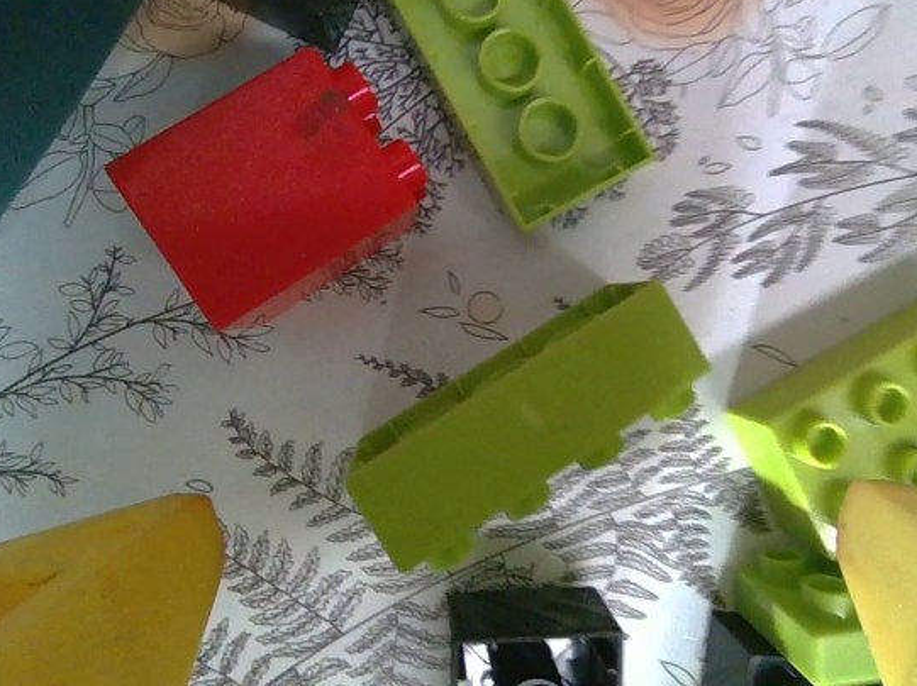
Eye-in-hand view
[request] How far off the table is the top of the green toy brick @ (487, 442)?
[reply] It reaches 0.032 metres.
